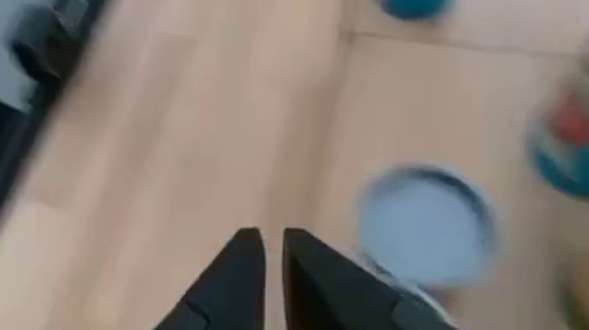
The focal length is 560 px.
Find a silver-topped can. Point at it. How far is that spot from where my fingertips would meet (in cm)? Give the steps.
Where the fingertips would meet: pixel (278, 258), depth ≈ 10.9 cm
Silver-topped can: pixel (428, 227), depth ≈ 27.3 cm
Ahead = object depth − fingertip depth = 27.3 − 10.9 = 16.4 cm
Right of the fingertips ≈ 9.0 cm
Down from the fingertips ≈ 1.3 cm
Total distance = √(ahead² + right² + down²) = √(16.4² + 9.0² + 1.3²) = 18.8 cm
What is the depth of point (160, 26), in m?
0.499
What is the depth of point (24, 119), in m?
0.457
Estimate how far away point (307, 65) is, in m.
0.455
